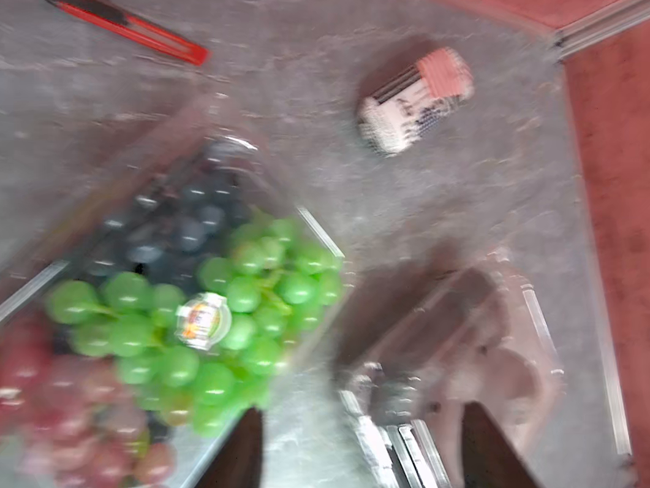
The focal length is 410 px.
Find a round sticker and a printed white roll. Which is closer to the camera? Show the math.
Round sticker: pixel (204, 319), depth ≈ 20.4 cm
Printed white roll: pixel (415, 100), depth ≈ 39.6 cm
Compare the depths: 20.4 < 39.6
Answer: round sticker
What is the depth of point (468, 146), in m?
0.494
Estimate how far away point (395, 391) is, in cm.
29.0
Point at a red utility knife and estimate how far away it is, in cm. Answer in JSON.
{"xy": [123, 23], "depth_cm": 27.8}
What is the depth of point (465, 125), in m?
0.497
